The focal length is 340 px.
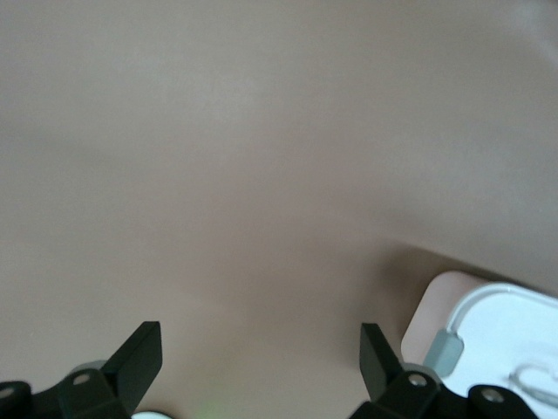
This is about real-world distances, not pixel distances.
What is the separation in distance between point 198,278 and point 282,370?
24.7 centimetres

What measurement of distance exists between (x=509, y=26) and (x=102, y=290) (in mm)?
806

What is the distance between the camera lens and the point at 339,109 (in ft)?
1.76

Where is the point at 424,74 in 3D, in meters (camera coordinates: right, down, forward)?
(0.221, -0.215, 0.521)

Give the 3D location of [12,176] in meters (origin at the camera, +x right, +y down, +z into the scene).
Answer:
(-0.464, -0.063, 0.578)

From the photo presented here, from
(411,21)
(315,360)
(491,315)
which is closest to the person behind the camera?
(491,315)

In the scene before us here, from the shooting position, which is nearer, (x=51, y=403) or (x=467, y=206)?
(x=51, y=403)

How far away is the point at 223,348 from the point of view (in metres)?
0.65

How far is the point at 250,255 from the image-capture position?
0.60 metres

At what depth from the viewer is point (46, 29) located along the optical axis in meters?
0.52

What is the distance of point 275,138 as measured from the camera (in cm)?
55.1

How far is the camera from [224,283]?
2.016ft

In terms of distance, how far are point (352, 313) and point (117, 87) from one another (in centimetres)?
55.9

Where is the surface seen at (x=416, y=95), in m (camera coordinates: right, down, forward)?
(0.212, -0.185, 0.529)

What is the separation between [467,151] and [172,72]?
0.49 metres

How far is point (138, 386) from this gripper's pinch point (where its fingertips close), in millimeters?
57

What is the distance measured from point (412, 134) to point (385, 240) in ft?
0.59

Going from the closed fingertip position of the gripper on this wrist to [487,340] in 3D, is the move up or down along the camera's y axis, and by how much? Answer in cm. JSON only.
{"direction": "down", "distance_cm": 11.0}

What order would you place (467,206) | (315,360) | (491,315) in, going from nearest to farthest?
(491,315) → (467,206) → (315,360)

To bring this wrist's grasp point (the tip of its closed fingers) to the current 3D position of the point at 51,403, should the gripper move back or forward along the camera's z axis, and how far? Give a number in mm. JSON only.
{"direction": "back", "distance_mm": 64}

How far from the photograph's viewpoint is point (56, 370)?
670 millimetres

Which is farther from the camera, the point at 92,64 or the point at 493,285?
the point at 92,64

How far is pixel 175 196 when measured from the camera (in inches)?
22.78

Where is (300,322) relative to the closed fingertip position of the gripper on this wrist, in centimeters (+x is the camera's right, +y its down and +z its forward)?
(4.5, 14.1, 46.4)

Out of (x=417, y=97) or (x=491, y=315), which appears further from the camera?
(x=417, y=97)

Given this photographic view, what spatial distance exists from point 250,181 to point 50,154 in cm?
34.3

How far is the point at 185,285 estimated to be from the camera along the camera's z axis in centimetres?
61.8
